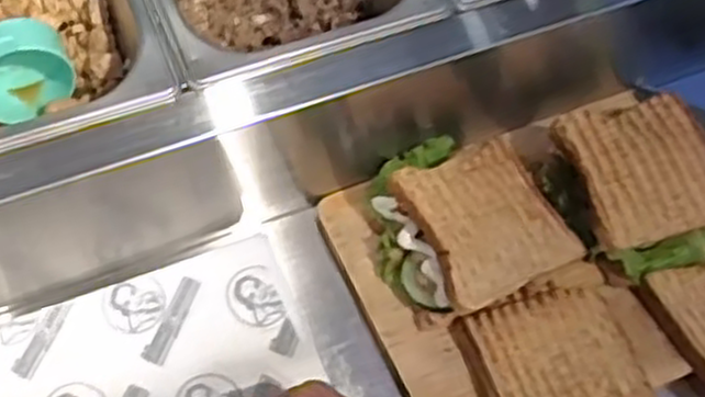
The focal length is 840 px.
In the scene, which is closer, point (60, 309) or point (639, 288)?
point (60, 309)

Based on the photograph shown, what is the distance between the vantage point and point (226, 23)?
567 mm

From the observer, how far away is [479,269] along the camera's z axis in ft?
1.77

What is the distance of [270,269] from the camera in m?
0.58

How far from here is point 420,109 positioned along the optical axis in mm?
625

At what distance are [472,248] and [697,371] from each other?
0.550 ft

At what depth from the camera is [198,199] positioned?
606 mm

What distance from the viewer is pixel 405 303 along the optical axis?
1.894 feet

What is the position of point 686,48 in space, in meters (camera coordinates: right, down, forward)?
(0.294, -0.136, 0.794)

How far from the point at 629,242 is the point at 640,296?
48 millimetres

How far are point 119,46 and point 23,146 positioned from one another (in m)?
0.12

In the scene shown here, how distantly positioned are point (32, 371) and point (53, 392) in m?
0.02

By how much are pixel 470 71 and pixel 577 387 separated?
0.24 meters

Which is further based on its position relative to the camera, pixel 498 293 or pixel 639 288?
pixel 639 288

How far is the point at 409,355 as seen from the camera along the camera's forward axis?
564 mm

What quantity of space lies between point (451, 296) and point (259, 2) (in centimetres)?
24.0

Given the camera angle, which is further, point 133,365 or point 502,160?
point 502,160

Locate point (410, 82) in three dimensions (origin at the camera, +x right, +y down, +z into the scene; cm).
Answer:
(4.0, -8.4, 61.4)

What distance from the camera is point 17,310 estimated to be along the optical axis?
541 mm

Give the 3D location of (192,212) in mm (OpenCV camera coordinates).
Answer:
(-116, 10, 602)

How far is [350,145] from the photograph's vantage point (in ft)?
2.02
